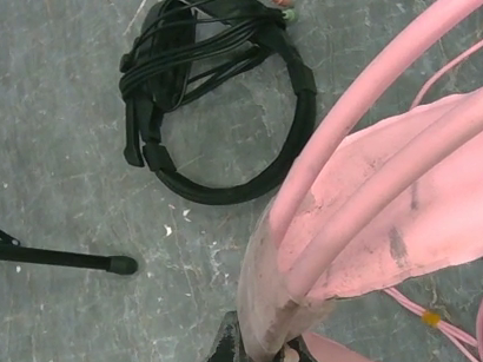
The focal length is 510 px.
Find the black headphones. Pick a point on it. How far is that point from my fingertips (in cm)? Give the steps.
Where the fingertips would meet: at (262, 322), depth ≈ 14.9 cm
Black headphones: at (156, 65), depth ≈ 40.1 cm
Forward = object depth − fingertip depth = 40.1 − 14.9 = 25.2 cm
Right of the fingertips ≈ -8.8 cm
Down from the fingertips ≈ -17.1 cm
Straight-line distance = √(forward² + right² + down²) = √(25.2² + (-8.8)² + (-17.1)²) = 31.7 cm
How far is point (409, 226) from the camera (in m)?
0.101
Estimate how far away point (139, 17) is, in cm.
50.6
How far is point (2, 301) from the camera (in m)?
0.567
